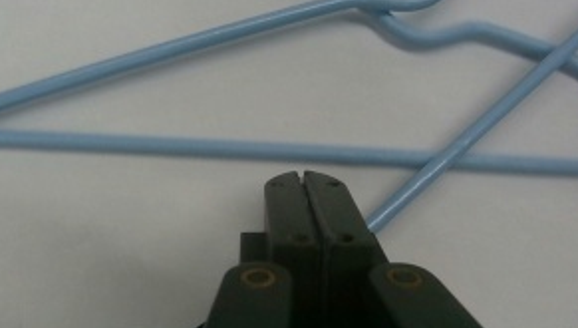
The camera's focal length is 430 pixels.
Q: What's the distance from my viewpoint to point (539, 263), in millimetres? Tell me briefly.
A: The z-distance from the camera to point (539, 263) is 119 mm.
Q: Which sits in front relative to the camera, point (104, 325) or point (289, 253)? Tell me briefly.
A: Of point (104, 325) and point (289, 253), the lower depth value goes to point (289, 253).
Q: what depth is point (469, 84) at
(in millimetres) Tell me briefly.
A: Seen from the camera, point (469, 84) lies at a depth of 129 mm.
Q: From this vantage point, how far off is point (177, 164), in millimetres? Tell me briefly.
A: Point (177, 164) is at a depth of 118 mm.
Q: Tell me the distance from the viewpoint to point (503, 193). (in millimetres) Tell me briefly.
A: The camera is separated from point (503, 193) by 123 mm.
